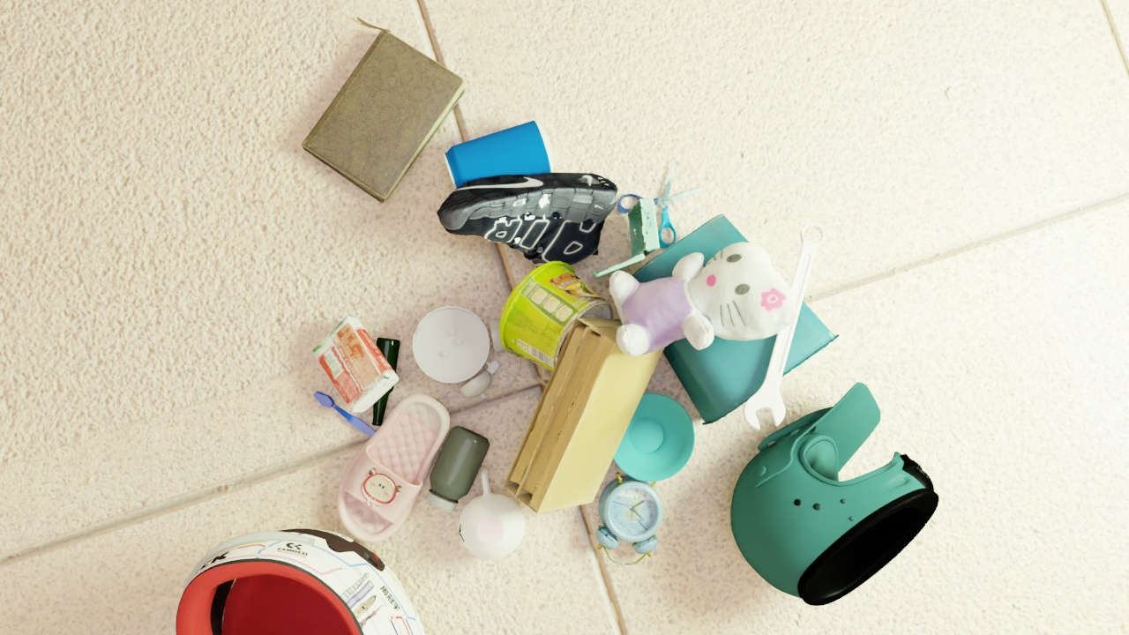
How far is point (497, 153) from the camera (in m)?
1.10
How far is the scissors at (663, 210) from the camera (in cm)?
118.1
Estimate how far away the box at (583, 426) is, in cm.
105.9
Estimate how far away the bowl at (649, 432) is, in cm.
114.0
